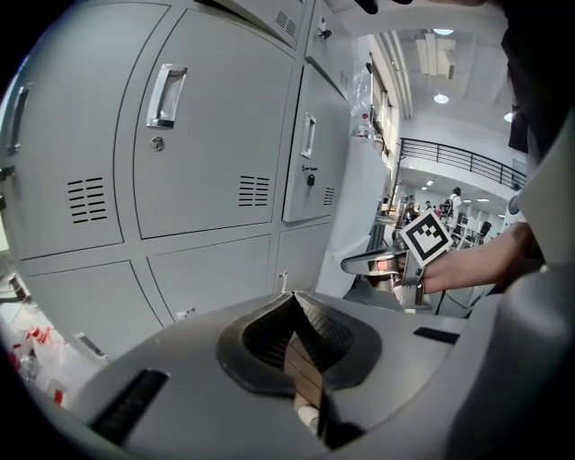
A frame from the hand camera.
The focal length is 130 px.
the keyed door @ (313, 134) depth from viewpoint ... 11.9 inches
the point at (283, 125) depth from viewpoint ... 10.1 inches
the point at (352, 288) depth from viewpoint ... 42.7 inches
